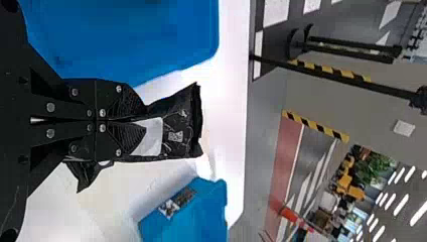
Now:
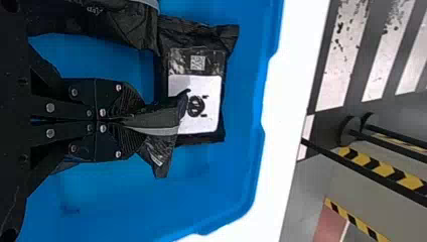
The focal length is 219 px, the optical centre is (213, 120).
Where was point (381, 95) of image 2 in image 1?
[319, 5]
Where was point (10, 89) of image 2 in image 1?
on the gripper
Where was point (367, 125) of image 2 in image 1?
[309, 37]
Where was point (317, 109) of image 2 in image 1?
[265, 25]
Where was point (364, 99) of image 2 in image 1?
[305, 10]
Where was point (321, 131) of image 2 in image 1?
[271, 47]
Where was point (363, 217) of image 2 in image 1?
[313, 117]
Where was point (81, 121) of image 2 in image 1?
on the gripper
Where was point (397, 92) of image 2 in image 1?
[333, 0]
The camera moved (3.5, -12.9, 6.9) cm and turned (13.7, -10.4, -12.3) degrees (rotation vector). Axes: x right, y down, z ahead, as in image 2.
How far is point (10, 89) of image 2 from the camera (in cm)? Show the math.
Match in image 1: it moves with the camera, so can't triangulate
Depth ≈ 8.2 cm
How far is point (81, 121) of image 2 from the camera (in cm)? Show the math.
Match in image 1: it moves with the camera, so can't triangulate
Depth ≈ 12.7 cm
